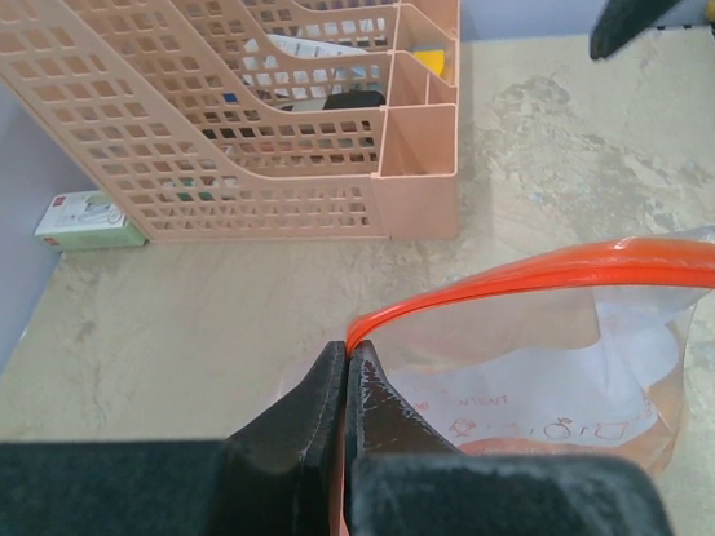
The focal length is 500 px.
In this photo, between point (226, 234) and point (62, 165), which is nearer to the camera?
point (226, 234)

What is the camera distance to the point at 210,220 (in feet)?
1.616

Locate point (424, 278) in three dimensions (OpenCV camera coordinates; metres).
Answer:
(0.061, 0.009, 0.453)

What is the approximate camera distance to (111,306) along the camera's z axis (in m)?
0.503

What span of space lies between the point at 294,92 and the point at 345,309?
0.254 m

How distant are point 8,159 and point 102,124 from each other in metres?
0.188

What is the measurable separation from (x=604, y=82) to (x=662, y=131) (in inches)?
3.60

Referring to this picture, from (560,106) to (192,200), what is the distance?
39.4 cm

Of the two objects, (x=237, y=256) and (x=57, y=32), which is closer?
(x=57, y=32)

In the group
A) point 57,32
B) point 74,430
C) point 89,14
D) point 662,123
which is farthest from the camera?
point 662,123

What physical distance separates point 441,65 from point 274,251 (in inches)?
10.46

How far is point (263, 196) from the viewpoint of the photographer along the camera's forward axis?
45.2cm

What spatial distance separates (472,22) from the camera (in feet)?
2.098

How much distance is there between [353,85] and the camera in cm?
52.9

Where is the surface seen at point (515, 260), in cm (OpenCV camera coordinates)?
(14.2, -0.7, 44.6)

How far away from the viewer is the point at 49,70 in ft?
1.166

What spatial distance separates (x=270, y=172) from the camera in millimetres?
542

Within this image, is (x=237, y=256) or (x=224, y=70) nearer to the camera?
(x=224, y=70)

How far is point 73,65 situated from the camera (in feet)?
1.143

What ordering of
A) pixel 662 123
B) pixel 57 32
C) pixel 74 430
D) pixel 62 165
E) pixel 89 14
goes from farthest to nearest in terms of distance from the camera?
pixel 62 165
pixel 662 123
pixel 74 430
pixel 89 14
pixel 57 32

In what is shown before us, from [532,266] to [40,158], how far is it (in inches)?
22.67

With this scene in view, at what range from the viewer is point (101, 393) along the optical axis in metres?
0.454

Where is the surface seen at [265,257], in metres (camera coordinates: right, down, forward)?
(-0.090, -0.010, 0.498)
